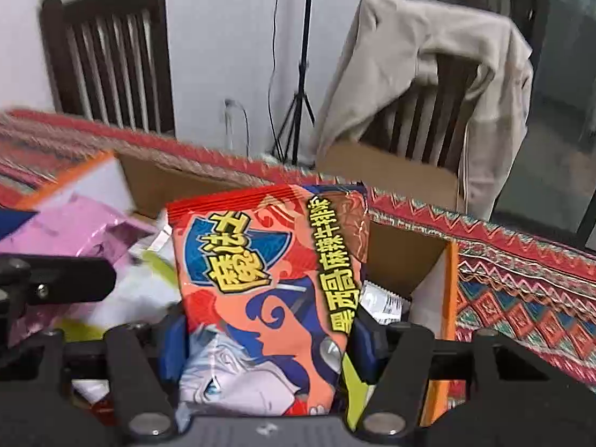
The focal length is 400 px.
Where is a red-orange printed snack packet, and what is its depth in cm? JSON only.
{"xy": [272, 262], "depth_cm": 13.3}
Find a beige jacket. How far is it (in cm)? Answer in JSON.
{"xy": [394, 39], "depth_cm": 91.6}
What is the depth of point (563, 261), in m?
0.36
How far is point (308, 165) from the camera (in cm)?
183.0
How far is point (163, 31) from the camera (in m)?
0.99
